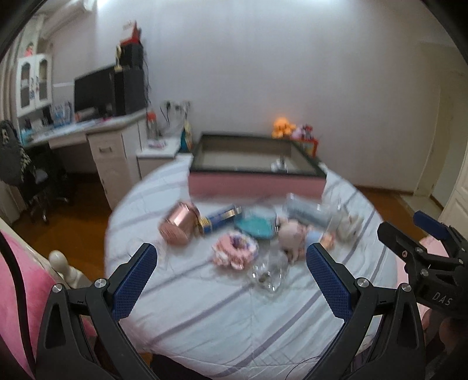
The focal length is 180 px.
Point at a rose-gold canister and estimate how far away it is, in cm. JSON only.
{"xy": [176, 229], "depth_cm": 21.4}
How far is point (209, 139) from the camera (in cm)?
49.5
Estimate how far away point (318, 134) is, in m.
1.444
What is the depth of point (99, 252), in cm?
91.2
